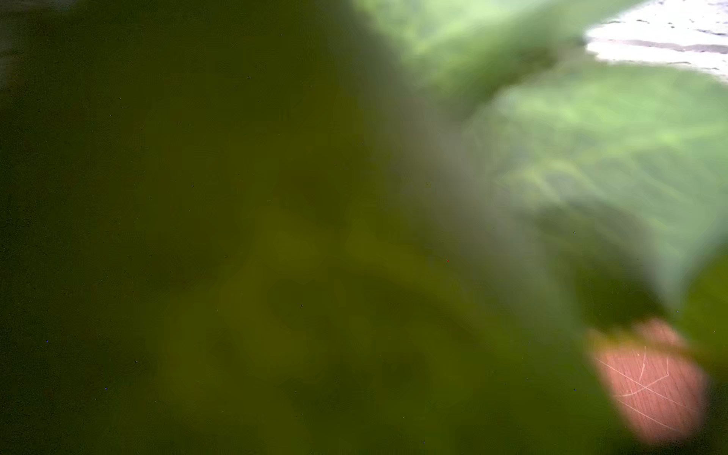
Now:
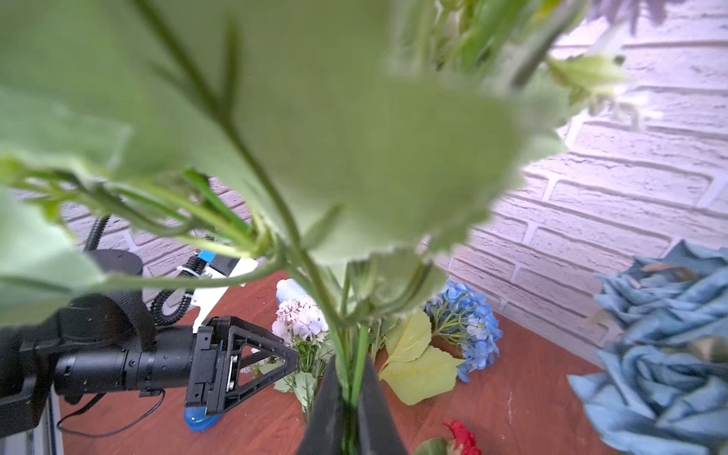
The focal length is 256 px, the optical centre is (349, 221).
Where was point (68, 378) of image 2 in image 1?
out of view
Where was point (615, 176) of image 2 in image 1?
out of view
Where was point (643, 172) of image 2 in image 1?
out of view
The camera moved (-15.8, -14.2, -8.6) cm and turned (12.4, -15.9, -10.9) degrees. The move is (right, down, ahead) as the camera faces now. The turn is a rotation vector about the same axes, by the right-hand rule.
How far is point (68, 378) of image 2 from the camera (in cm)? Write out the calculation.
Same point in image 1: out of view, so can't triangulate
Estimated depth ≈ 21.9 cm
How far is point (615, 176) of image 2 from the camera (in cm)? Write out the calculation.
Same point in image 1: out of view, so can't triangulate
Estimated depth ≈ 40.0 cm
